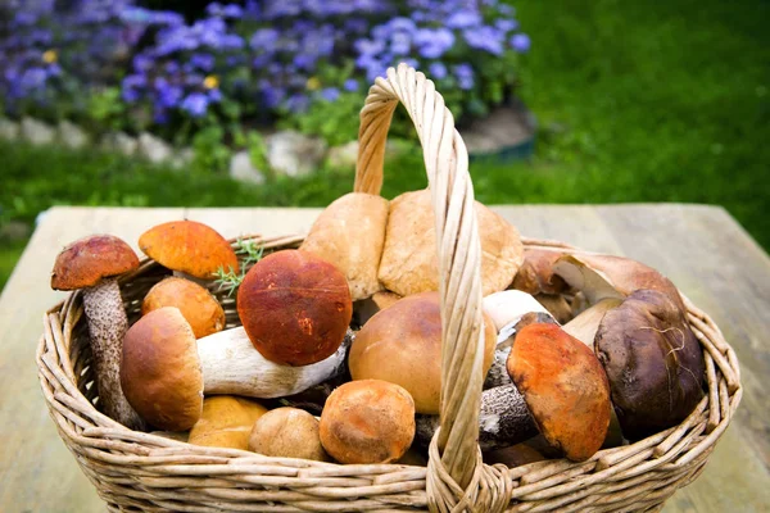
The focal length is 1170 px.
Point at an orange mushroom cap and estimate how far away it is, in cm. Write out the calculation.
Location: (562, 389)
Opposite edges: (529, 325), (593, 453)
Size in pixels = √((593 − 529)² + (453 − 325)²) = 143 px
Actual size ≈ 8.4 cm
Distance from the camera = focal length × actual size / size in pixels = 1170 × 8.4 / 143 = 68.7 cm
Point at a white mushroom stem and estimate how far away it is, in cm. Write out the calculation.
Location: (257, 370)
Opposite edges: (200, 363), (344, 371)
Size in pixels = √((344 − 200)² + (371 − 363)²) = 144 px
Actual size ≈ 9.5 cm
Distance from the camera = focal length × actual size / size in pixels = 1170 × 9.5 / 144 = 77.2 cm
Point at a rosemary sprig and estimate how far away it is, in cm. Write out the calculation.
Location: (248, 260)
Opposite edges: (220, 290), (257, 243)
Size in pixels = √((257 − 220)² + (290 − 243)²) = 60 px
Actual size ≈ 4.6 cm
Distance from the camera = focal length × actual size / size in pixels = 1170 × 4.6 / 60 = 89.7 cm
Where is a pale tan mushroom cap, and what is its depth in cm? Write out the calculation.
Location: (421, 248)
Opposite edges: (385, 244), (522, 253)
Size in pixels = √((522 − 385)² + (253 − 244)²) = 137 px
Actual size ≈ 10.1 cm
Distance from the camera = focal length × actual size / size in pixels = 1170 × 10.1 / 137 = 86.3 cm
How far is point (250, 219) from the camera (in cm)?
117.1
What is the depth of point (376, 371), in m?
0.733
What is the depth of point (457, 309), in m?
0.632
